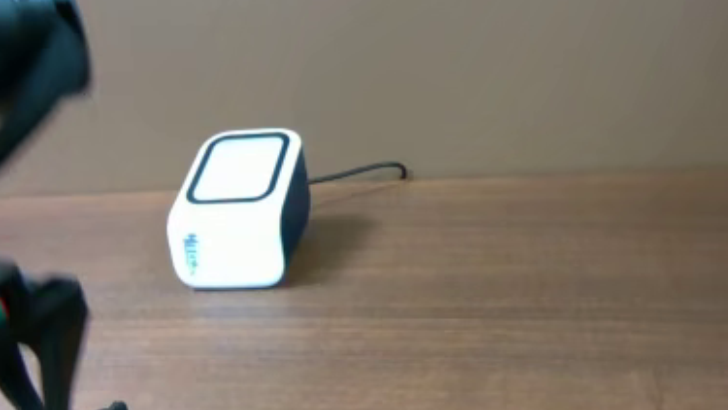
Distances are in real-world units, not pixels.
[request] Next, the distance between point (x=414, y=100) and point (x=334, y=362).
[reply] ~297 mm
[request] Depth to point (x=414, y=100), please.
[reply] ~611 mm
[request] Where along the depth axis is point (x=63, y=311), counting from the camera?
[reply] ~258 mm
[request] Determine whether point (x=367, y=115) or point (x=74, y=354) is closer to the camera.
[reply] point (x=74, y=354)
